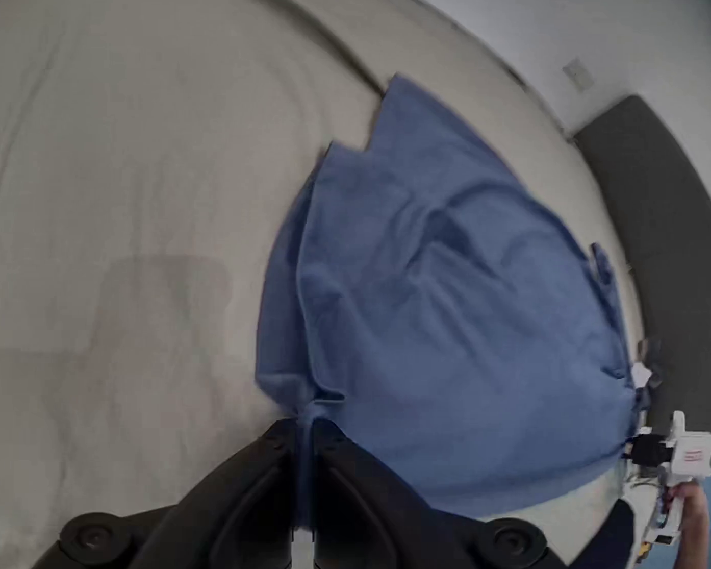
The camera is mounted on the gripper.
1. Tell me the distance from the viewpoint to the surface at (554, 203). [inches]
14.9 inches
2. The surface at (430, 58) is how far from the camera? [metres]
0.344 metres
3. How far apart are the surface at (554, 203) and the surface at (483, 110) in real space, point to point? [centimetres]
17.3 centimetres
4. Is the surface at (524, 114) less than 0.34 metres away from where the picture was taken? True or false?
false
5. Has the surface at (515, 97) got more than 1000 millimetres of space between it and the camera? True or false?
false
